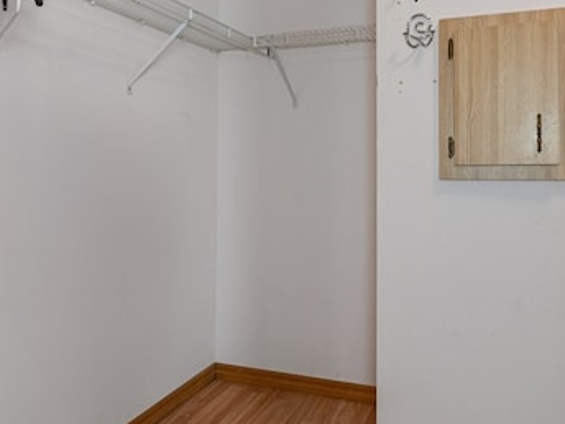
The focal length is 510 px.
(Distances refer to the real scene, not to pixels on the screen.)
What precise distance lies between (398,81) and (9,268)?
143cm

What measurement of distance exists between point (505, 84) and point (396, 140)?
39 centimetres

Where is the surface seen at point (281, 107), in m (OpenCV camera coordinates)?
(-0.01, -0.57, 2.68)

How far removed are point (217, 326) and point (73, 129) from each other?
4.88 feet

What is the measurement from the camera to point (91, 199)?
1955mm

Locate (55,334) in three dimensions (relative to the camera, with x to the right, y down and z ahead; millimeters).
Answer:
(-802, 424, 1846)

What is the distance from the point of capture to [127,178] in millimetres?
2137

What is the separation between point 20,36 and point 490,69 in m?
1.52

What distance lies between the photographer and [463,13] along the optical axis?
164 cm

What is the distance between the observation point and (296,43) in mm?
2484

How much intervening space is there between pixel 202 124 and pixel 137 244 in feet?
2.54

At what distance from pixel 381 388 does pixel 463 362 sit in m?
0.31

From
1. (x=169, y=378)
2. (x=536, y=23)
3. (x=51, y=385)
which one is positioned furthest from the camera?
(x=169, y=378)

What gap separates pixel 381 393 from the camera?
1.87m

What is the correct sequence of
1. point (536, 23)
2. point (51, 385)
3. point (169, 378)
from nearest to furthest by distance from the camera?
point (536, 23) < point (51, 385) < point (169, 378)

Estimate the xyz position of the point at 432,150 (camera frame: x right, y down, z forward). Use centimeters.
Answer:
(51, -21, 172)

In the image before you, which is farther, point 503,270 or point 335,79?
point 335,79

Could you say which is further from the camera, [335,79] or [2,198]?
[335,79]

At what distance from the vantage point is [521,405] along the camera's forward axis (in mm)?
1697

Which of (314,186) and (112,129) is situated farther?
(314,186)

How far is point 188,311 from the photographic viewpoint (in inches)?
105

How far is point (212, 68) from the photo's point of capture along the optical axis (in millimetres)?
2721

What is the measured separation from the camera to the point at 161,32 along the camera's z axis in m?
2.26
